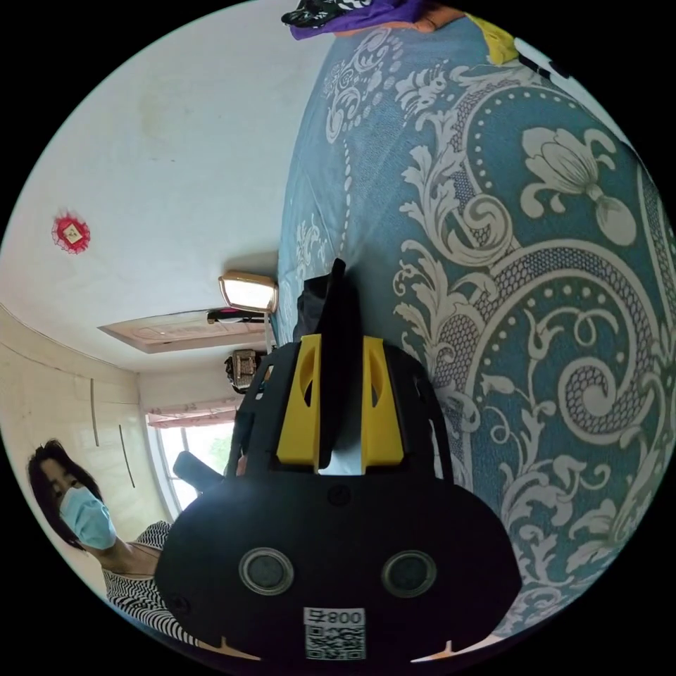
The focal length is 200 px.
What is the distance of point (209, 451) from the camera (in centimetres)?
379.9

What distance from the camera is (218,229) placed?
1008 millimetres

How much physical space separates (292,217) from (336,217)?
553 millimetres

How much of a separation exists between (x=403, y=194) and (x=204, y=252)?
152.8cm

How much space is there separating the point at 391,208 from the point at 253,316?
233.8cm

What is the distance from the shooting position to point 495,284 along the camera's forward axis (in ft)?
0.359

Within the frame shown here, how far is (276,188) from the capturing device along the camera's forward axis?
0.849 meters

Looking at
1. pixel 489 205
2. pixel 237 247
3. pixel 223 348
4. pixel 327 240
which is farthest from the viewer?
pixel 223 348

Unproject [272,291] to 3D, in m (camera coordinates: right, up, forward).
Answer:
(-0.597, 0.469, 1.637)

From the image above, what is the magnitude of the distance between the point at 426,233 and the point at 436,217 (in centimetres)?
1.9

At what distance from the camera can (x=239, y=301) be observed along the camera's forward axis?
5.993ft

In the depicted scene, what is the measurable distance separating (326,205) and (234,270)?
1.392 metres

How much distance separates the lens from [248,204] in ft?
2.964

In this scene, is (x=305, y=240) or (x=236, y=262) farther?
(x=236, y=262)

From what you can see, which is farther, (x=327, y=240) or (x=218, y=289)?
(x=218, y=289)

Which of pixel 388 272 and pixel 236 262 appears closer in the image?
pixel 388 272

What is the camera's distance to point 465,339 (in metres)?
0.141

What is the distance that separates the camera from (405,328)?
8.38 inches

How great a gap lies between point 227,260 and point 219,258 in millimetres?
72

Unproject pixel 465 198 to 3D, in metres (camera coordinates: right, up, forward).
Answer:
(0.098, 0.114, 0.111)

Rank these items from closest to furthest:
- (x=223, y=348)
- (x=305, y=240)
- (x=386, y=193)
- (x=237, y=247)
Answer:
1. (x=386, y=193)
2. (x=305, y=240)
3. (x=237, y=247)
4. (x=223, y=348)

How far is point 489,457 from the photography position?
115mm

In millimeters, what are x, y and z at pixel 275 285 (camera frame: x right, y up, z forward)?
(-551, 505, 1592)
